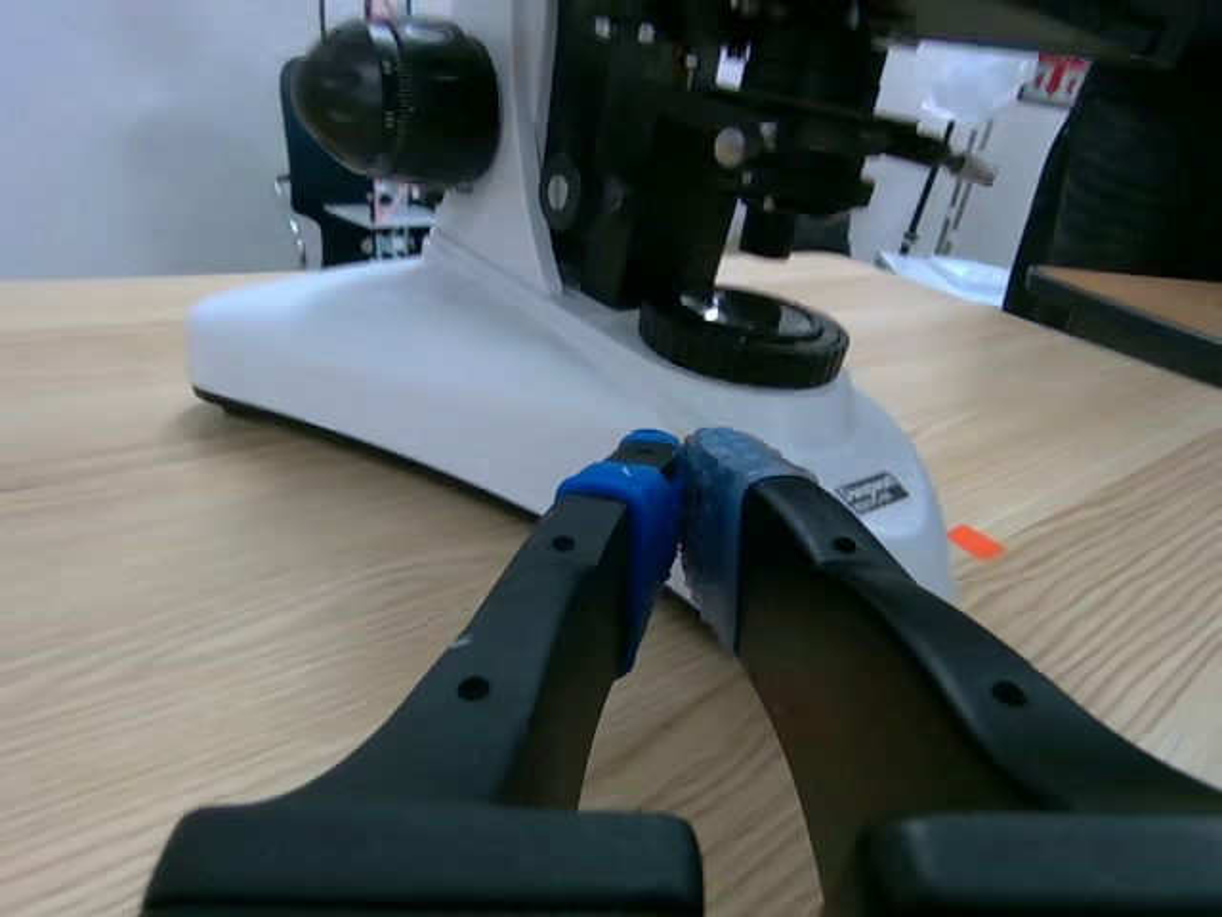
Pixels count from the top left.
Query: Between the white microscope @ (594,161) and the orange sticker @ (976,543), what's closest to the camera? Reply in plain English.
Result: The white microscope sits closer.
